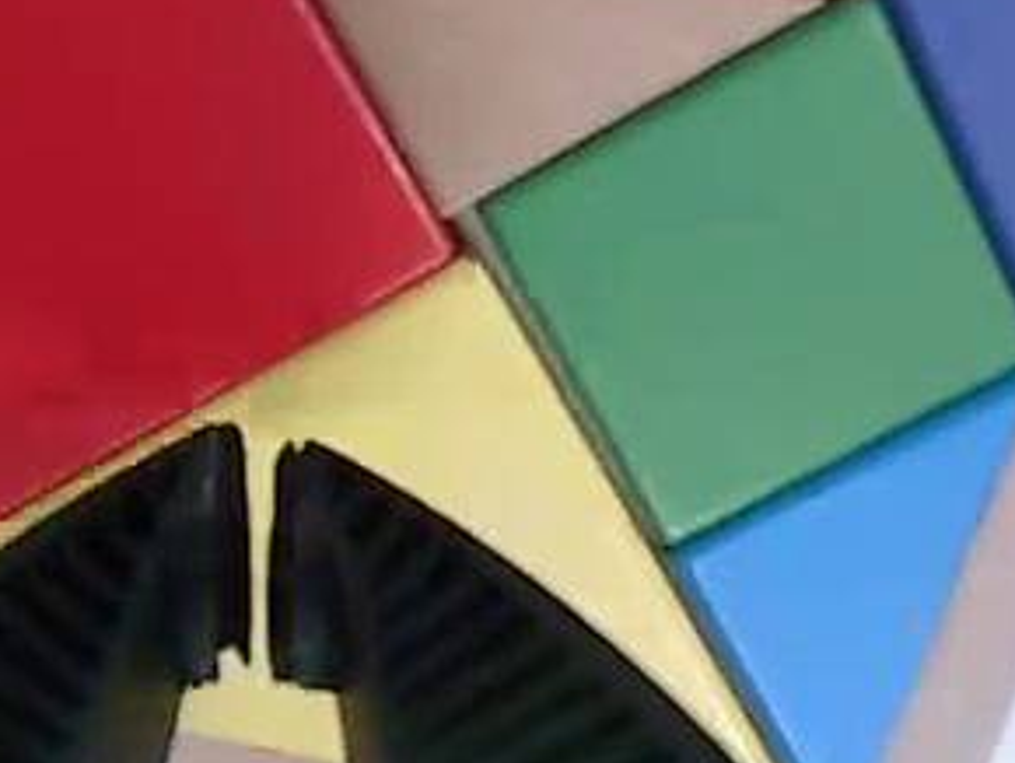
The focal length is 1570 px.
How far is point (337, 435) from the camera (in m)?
0.135
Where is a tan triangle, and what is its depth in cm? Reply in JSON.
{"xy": [495, 19], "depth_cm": 12.4}
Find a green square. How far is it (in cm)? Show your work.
Location: (761, 264)
Edges: (560, 381), (955, 170)
Apparent span = sqrt((955 - 560)^2 + (381 - 170)^2) = 448 px
True span: about 3.6 cm
Depth = focal length * true span / apparent span = 1570 * 3.6 / 448 = 12.6 cm
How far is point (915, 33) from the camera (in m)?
0.125
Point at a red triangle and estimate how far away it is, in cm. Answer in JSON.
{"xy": [57, 120], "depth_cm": 12.7}
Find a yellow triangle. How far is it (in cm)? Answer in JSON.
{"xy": [463, 439], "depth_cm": 13.5}
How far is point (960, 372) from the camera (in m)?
0.131
